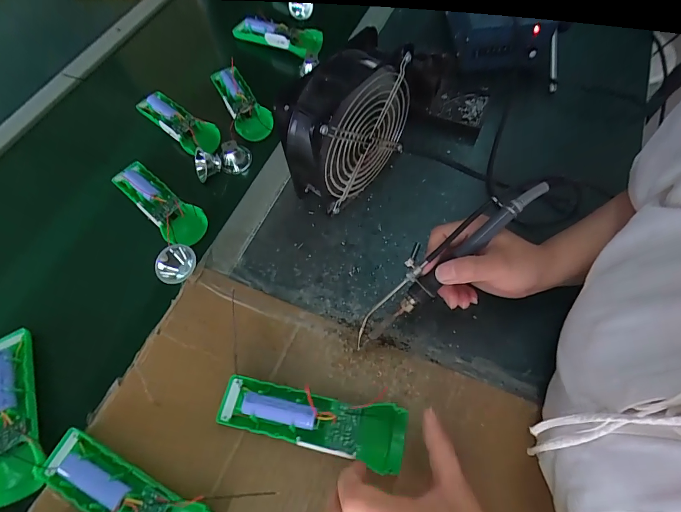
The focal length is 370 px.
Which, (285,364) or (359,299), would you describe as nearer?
(285,364)

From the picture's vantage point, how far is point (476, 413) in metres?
0.326

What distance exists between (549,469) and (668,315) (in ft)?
0.455

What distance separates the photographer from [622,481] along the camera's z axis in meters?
0.206

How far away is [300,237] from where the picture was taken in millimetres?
428

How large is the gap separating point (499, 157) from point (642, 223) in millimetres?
207

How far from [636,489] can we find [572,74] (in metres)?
0.431

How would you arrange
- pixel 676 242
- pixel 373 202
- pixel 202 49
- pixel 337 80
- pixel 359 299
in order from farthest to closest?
pixel 202 49
pixel 373 202
pixel 359 299
pixel 337 80
pixel 676 242

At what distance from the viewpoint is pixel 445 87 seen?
441 millimetres

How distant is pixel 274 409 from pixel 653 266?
29.1 centimetres

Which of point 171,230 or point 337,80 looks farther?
point 171,230

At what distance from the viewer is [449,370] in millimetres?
348

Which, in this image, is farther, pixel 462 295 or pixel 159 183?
pixel 159 183

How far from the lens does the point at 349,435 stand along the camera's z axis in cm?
30.5

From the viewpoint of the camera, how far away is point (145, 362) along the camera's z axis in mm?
363

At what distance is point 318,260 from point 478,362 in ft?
0.630

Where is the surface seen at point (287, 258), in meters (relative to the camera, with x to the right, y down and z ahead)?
(-0.059, 0.003, 0.419)

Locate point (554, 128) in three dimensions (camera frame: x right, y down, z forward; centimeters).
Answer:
(24.9, -14.8, 43.5)

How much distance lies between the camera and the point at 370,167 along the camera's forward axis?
1.377ft

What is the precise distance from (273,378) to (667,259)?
12.27 inches

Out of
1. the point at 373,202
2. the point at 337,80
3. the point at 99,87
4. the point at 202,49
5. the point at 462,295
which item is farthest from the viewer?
the point at 99,87

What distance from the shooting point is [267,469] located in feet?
1.062

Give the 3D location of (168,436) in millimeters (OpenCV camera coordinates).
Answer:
(-156, 163, 338)
